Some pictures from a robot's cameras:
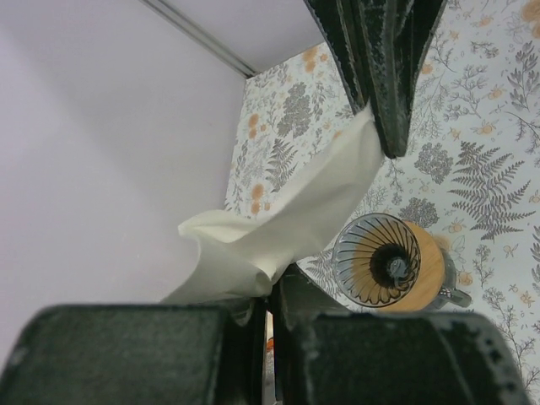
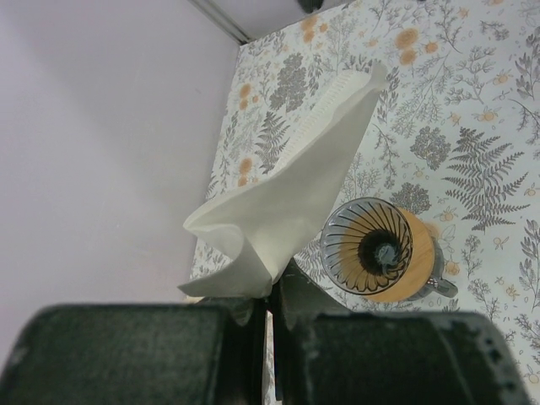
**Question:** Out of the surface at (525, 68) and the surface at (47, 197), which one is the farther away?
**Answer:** The surface at (47, 197).

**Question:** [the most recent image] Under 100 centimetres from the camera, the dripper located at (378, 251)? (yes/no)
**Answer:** Yes.

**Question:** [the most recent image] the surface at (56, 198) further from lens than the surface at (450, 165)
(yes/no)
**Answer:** Yes.

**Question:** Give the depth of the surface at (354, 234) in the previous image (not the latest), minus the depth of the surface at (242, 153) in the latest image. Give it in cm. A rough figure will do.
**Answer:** -36 centimetres.

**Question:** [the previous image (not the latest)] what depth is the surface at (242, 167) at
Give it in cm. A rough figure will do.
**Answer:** Roughly 87 centimetres.

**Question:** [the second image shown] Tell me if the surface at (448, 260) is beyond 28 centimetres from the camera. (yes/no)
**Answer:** Yes.

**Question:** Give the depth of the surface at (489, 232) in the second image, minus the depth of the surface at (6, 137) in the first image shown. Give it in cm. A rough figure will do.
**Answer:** -13 centimetres.

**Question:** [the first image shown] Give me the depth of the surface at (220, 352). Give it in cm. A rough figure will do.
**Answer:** Roughly 4 centimetres.

